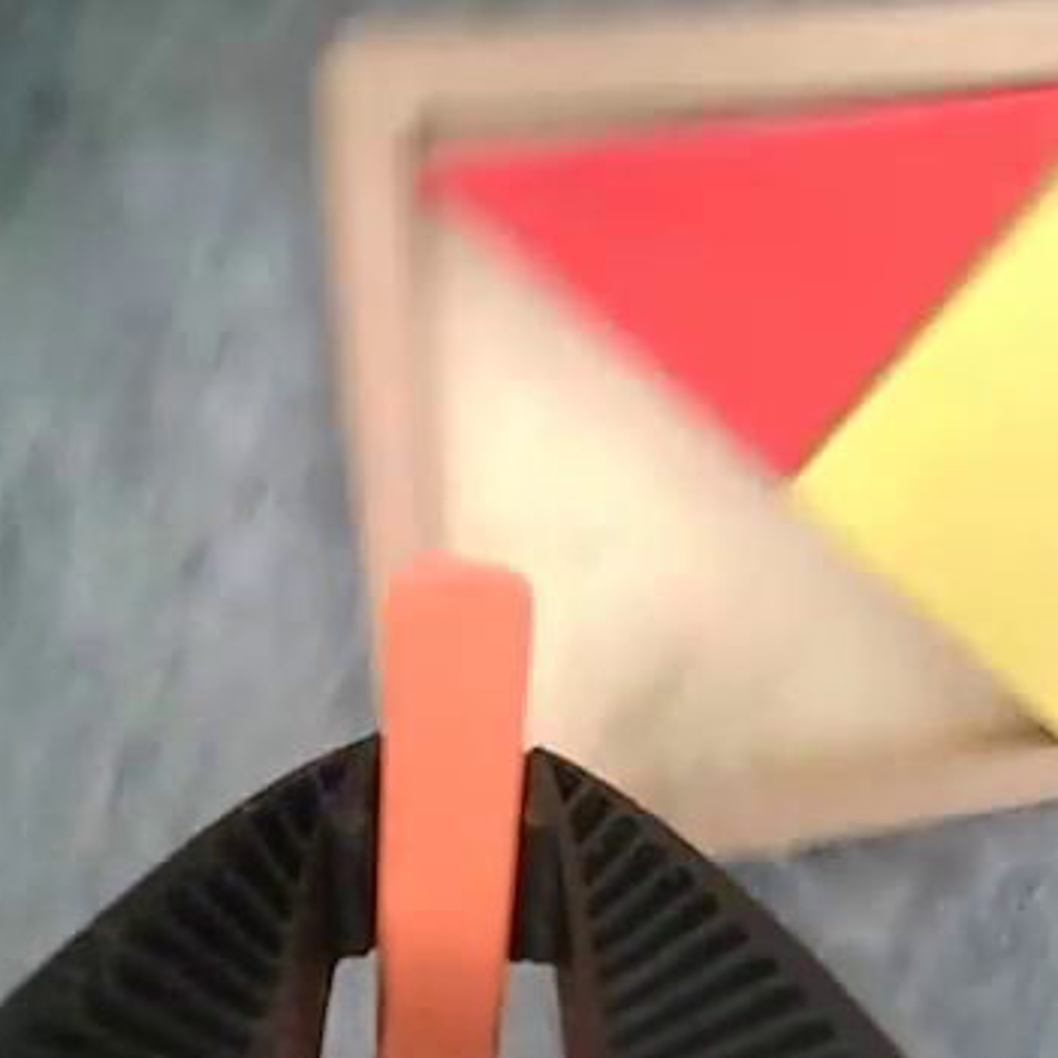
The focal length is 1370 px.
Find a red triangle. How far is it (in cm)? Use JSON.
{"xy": [767, 254], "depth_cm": 18.9}
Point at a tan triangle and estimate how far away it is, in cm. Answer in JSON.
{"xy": [721, 649], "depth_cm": 21.5}
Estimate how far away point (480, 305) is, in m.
0.19
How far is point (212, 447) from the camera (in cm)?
19.4
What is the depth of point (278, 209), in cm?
18.5
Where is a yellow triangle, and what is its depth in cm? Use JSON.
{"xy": [963, 483], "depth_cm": 20.5}
